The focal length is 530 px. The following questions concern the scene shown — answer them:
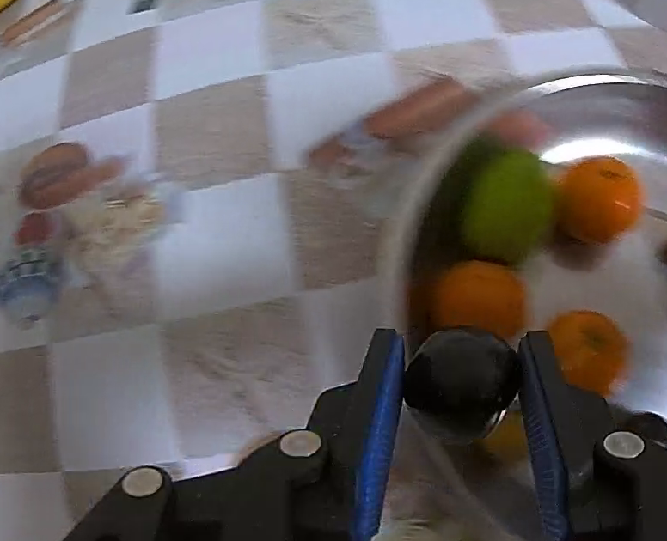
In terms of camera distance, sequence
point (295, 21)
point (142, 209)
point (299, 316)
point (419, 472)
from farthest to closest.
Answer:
point (295, 21) → point (142, 209) → point (299, 316) → point (419, 472)

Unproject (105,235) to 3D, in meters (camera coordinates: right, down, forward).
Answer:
(-0.115, -0.014, 0.247)

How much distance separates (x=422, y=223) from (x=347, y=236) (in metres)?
0.04

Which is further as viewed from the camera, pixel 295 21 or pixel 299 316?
pixel 295 21

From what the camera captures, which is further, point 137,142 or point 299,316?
point 137,142

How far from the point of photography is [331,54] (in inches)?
10.43

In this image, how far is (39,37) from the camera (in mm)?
305

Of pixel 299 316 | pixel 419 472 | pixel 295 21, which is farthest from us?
pixel 295 21

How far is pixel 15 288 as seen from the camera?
24.4 cm

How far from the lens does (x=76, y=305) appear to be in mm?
237

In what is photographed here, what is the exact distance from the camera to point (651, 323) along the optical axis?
199mm

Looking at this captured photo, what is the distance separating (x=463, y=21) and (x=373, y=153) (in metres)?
0.10

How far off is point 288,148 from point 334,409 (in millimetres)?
172

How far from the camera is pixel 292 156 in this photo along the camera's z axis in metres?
0.25

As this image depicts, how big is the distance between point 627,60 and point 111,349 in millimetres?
310

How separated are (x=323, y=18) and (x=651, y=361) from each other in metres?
0.25

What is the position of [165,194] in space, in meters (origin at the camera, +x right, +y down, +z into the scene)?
(-0.084, -0.035, 0.249)

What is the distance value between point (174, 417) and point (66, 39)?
0.25 m

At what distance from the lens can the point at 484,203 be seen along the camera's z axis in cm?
19.8

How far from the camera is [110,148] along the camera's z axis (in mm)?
263

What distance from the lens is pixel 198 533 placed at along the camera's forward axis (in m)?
0.08

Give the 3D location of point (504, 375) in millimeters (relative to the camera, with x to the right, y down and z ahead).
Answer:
(36, 24, 109)
